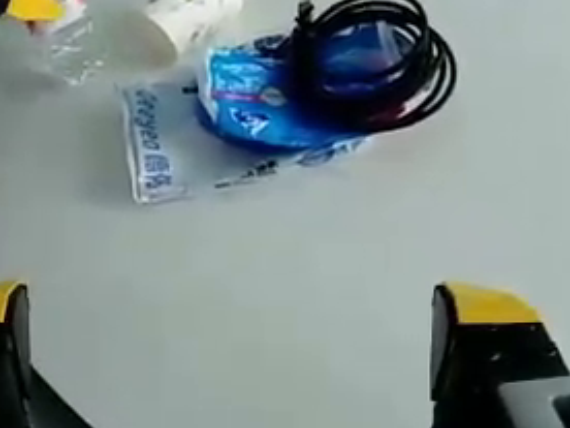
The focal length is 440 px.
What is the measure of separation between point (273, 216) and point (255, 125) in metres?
0.05

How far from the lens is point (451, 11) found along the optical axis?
0.32 meters

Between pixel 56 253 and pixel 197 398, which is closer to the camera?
pixel 197 398

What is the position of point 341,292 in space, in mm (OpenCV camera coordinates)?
(29, 40, 217)

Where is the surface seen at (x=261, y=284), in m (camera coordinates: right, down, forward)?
(-0.011, 0.037, 0.225)

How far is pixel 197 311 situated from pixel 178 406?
5.2cm

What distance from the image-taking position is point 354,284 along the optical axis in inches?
8.60

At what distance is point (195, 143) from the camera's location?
0.903 feet

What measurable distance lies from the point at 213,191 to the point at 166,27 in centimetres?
14.1

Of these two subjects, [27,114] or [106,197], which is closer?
[106,197]

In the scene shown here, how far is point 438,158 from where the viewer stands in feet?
0.82

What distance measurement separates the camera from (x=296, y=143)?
9.67 inches

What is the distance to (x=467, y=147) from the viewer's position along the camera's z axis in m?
0.25

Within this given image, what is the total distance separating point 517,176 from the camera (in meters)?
0.23

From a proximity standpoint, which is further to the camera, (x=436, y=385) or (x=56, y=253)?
(x=56, y=253)

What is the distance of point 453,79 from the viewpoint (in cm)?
24.5

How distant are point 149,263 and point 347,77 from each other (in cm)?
15.9

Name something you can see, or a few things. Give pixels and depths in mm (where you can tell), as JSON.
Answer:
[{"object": "blue packet", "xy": [261, 108], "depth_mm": 249}, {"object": "coiled black cable", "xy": [374, 56]}, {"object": "white paper cup", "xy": [195, 5], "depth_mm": 305}, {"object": "bottle", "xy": [69, 46], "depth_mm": 301}]
